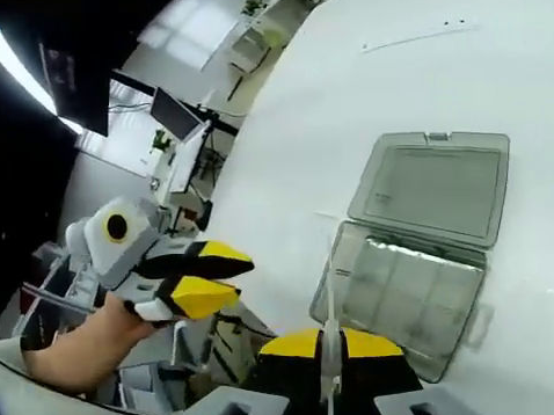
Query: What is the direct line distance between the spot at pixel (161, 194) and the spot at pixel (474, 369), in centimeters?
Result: 259.7cm
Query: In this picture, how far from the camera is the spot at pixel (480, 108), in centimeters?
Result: 20.0cm
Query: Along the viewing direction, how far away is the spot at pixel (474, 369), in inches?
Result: 5.0in
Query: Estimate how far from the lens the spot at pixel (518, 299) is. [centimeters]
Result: 12.0cm
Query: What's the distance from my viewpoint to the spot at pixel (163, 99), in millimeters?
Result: 757mm
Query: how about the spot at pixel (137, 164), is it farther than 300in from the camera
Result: nope
